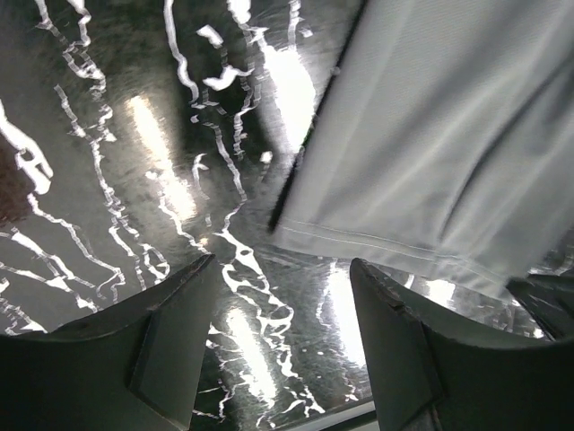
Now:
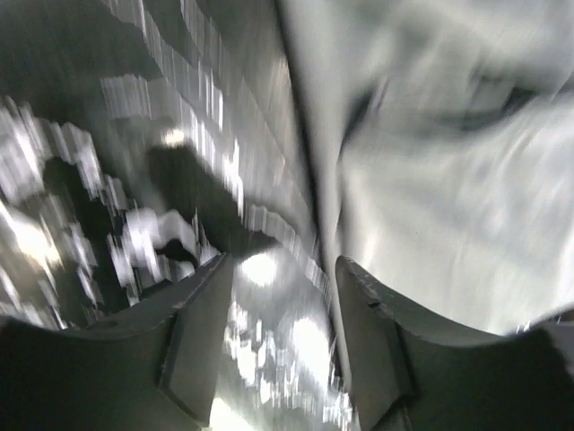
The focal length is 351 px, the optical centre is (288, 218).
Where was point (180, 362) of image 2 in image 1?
on the gripper
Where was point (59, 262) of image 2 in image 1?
out of view
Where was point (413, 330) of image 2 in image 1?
on the gripper
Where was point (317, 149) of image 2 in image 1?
out of view
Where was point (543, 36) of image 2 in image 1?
out of view
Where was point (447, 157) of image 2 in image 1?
out of view
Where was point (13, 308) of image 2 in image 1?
out of view
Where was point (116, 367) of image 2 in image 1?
on the gripper
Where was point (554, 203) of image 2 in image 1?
out of view
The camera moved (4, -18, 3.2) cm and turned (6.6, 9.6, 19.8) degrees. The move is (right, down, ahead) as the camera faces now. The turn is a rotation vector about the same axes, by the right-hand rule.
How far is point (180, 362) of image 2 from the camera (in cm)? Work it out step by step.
Match in image 1: it moves with the camera, so can't triangulate
Depth by eye ≈ 7.2 cm
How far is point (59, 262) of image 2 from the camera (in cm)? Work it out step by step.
Match in image 1: out of view, so can't triangulate
Depth by eye ≈ 12.5 cm
